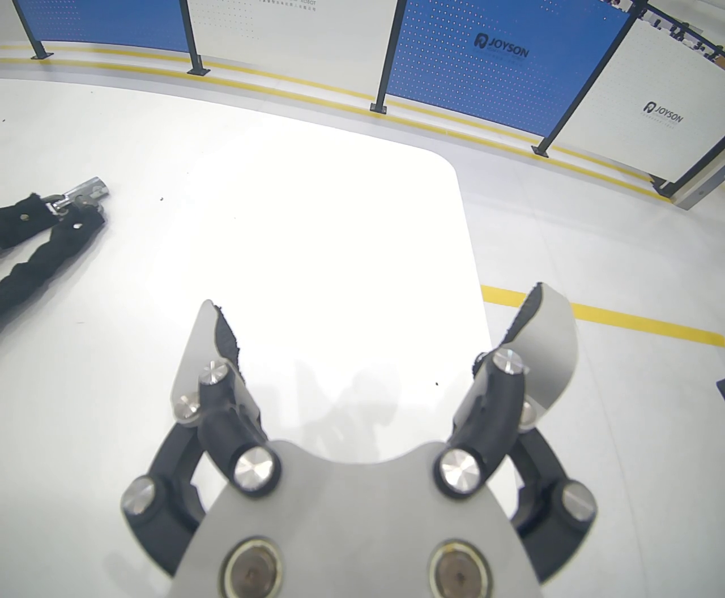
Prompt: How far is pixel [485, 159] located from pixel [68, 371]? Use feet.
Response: Approx. 8.1 ft

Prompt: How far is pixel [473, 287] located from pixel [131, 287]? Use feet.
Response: Approx. 1.1 ft

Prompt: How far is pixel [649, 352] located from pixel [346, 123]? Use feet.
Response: Approx. 7.7 ft

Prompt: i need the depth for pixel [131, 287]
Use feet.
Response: Approx. 0.7 ft

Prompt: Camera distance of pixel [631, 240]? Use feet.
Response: Approx. 6.0 ft

